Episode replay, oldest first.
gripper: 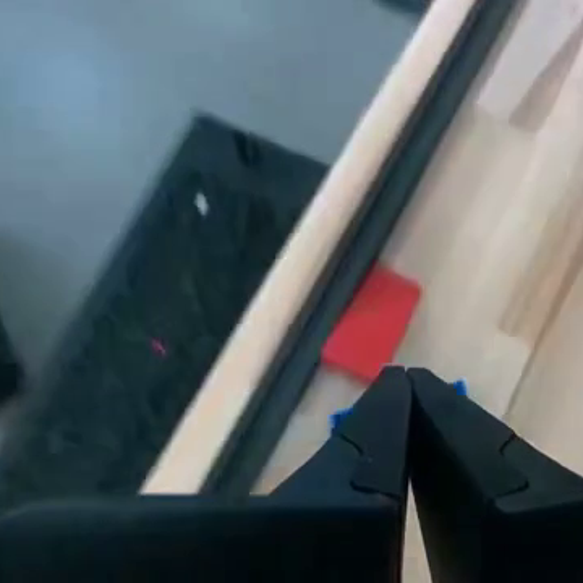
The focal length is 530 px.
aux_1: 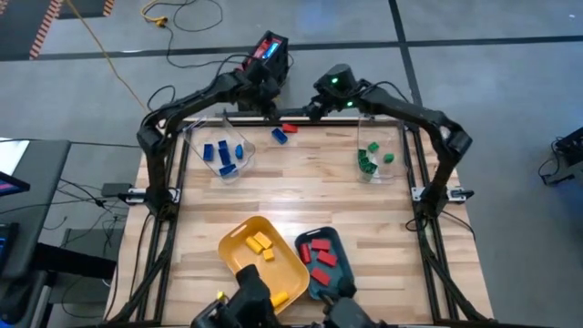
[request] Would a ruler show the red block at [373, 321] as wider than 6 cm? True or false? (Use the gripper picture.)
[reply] false
